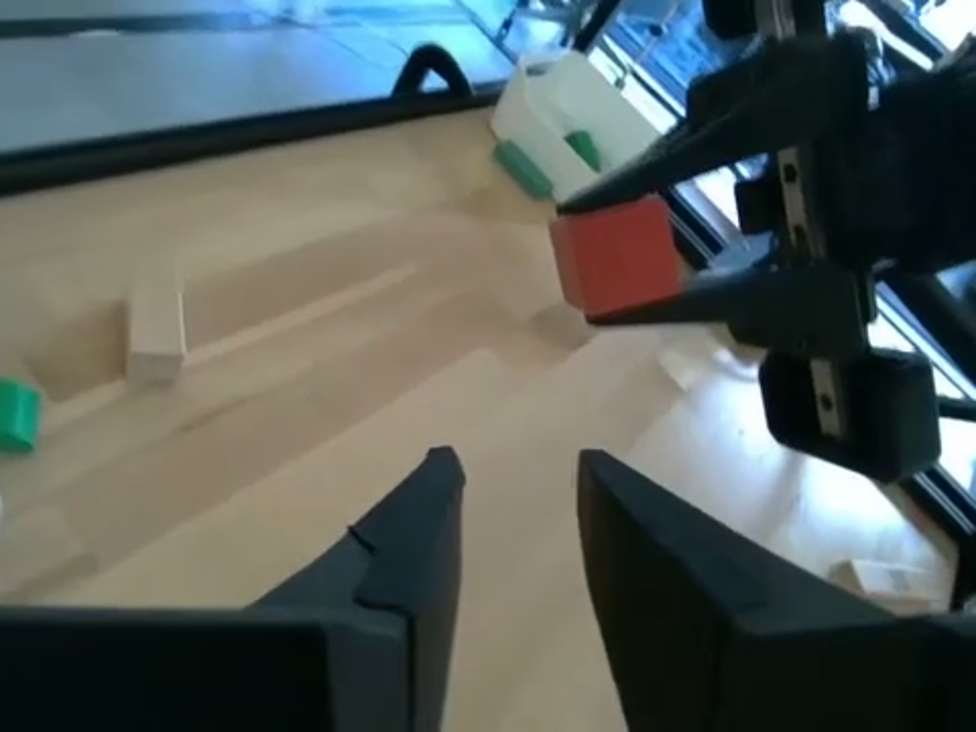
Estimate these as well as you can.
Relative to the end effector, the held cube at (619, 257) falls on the right.
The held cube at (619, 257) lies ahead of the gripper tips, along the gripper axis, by 102 mm.
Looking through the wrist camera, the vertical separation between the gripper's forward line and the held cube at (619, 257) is 21 mm up.
